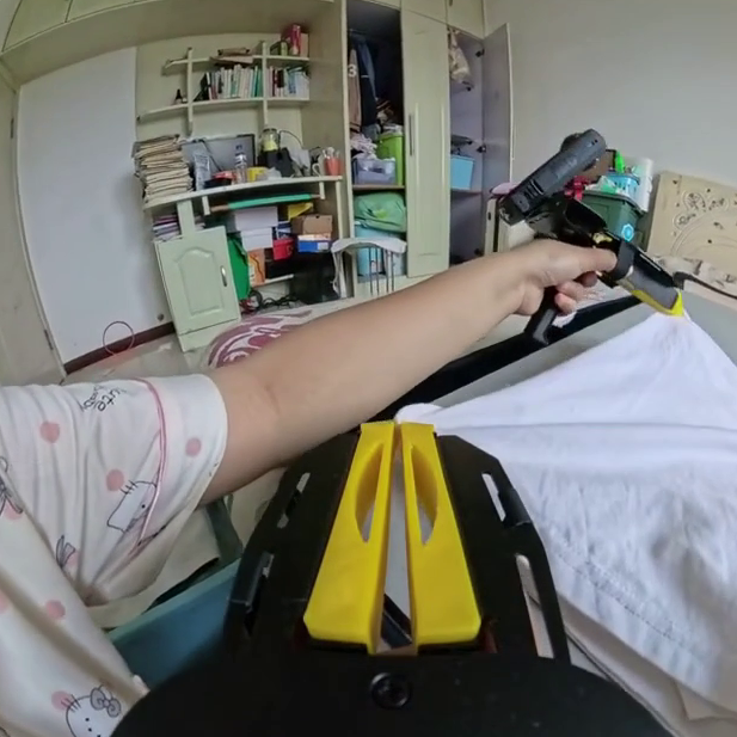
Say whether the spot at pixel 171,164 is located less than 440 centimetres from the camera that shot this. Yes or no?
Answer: yes
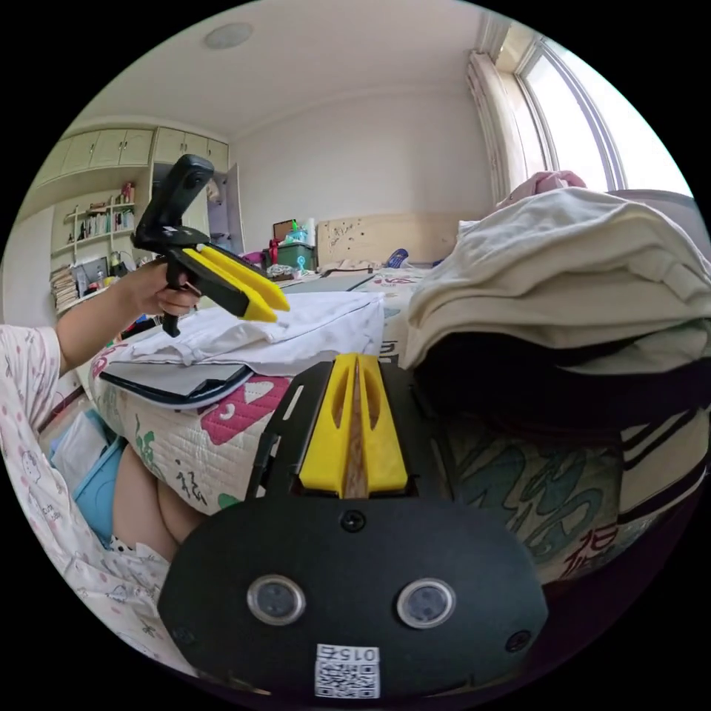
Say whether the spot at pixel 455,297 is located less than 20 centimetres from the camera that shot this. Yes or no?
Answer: yes
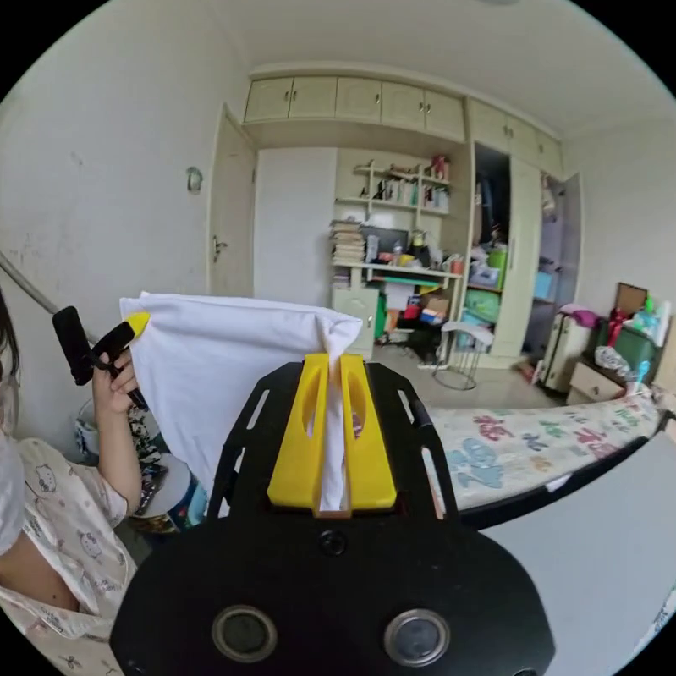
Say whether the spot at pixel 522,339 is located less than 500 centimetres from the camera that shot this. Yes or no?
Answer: yes
